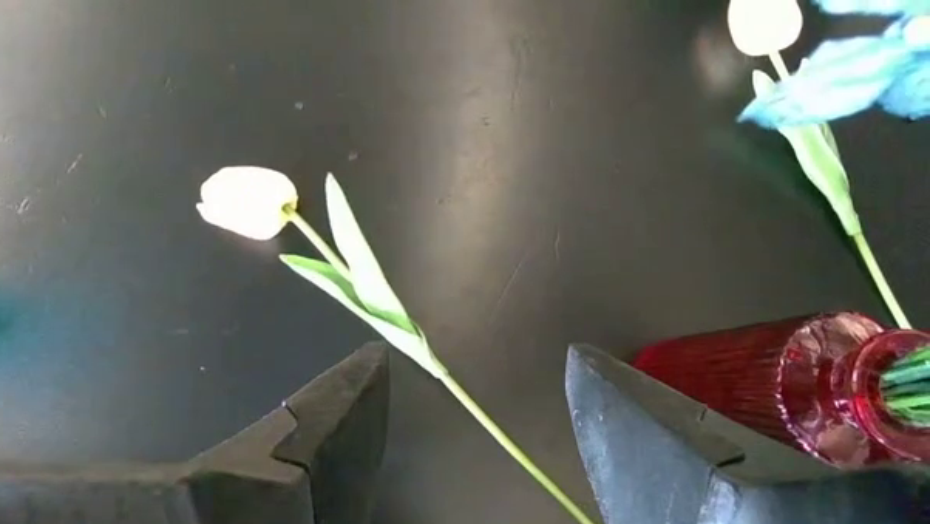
If this photo were turned upside down, would the red vase show up to the right or left of the leaf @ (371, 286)?
left
In a depth map where nearer surfaces are rendered brighter, which of the leaf or the red vase would appear darker?
the leaf
If a scanner read the photo column by column starting from the right, which would it reach first: the leaf or the red vase?
the red vase
Swiping the pale bloom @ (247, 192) toward the gripper: right or left, from the camera's view?
right
Should a stitched panorama frame go on the right or left edge to reveal more space on the side of the gripper opposite the pale bloom?
right
